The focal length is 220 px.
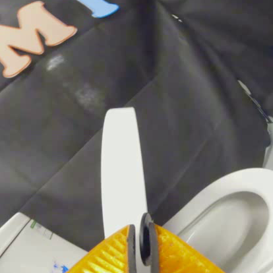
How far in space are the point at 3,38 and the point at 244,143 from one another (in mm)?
1132

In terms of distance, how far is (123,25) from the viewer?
0.800 meters

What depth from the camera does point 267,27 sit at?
0.757m

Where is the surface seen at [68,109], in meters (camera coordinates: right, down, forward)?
(-0.222, -0.103, 0.676)

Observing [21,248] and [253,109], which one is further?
[253,109]

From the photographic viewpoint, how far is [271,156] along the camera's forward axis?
85.6cm

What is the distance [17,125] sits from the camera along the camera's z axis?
61.1cm

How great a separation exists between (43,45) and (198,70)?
65.7 cm

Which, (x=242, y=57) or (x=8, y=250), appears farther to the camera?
(x=242, y=57)

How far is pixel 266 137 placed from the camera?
100.0 cm

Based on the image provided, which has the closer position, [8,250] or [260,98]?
[8,250]

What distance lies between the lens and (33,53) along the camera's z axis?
63.8cm

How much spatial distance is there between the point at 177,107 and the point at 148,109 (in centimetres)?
12.8

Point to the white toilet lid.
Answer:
(123, 161)

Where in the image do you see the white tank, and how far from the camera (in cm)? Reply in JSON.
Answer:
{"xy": [15, 267], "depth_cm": 25.2}

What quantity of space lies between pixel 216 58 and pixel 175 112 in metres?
0.445

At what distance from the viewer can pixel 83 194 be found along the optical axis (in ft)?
2.114

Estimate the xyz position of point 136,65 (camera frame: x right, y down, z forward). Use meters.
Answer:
(0.000, -0.314, 0.794)

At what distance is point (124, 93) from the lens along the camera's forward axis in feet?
2.484
